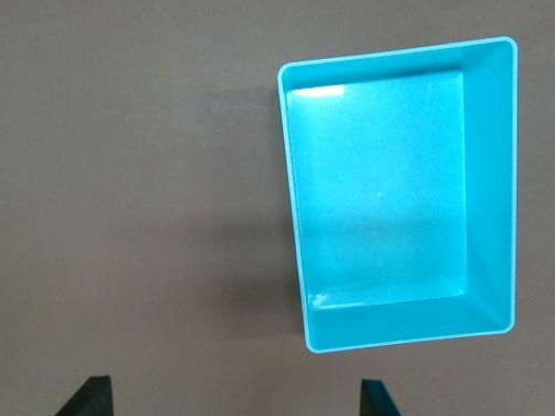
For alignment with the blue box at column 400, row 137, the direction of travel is right.
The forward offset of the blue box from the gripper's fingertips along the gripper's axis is 0.386 m.
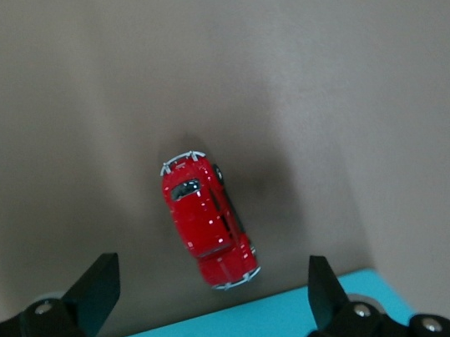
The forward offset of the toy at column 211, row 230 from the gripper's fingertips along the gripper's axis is 0.072 m.
